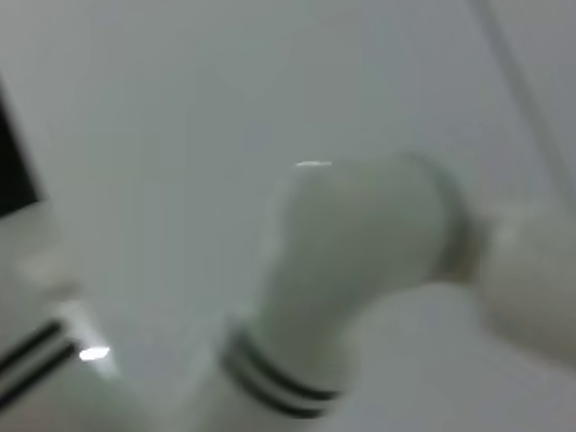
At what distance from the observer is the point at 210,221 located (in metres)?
0.944

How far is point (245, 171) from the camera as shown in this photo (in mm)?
946

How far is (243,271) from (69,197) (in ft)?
0.569

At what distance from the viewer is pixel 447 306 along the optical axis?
34.90 inches

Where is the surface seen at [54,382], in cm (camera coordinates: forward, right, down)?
(55.7, -11.7, 8.4)

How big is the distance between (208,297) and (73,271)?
0.126 m

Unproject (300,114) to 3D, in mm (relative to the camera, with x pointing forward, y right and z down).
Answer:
(946, 11, -85)

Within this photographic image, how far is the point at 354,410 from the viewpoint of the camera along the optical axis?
2.898 ft

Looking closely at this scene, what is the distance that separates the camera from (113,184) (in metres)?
0.971

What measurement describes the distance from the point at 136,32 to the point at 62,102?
3.57 inches

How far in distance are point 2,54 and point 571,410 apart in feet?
1.917

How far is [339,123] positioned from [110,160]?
204 millimetres

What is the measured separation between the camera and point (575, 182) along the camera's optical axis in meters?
0.886

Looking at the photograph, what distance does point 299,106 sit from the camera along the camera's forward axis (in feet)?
3.108

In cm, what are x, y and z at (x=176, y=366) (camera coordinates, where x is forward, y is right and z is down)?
(92.1, -9.2, 12.5)

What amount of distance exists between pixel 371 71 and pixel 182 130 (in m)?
0.169

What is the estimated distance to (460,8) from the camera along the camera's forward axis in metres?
0.933

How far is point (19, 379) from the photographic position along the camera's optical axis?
1.785 feet
